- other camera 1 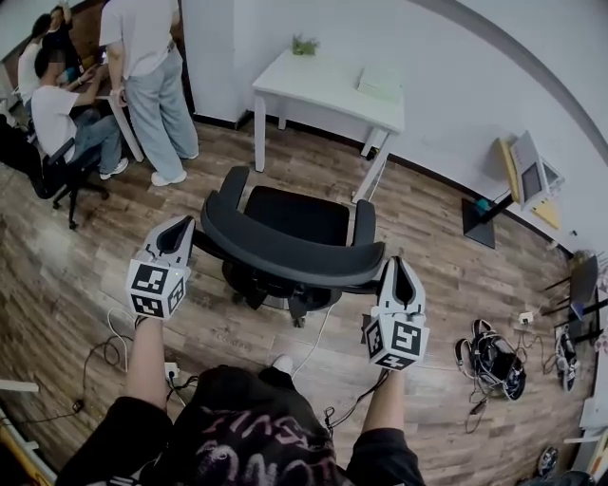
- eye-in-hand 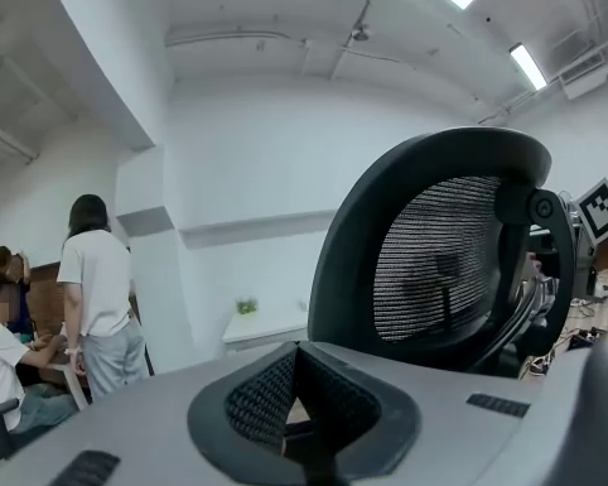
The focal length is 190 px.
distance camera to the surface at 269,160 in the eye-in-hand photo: 1.56 m.
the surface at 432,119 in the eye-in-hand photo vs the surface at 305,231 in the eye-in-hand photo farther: The surface at 432,119 in the eye-in-hand photo.
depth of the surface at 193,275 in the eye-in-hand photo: 1.43 m.
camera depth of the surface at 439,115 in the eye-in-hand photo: 2.28 m.
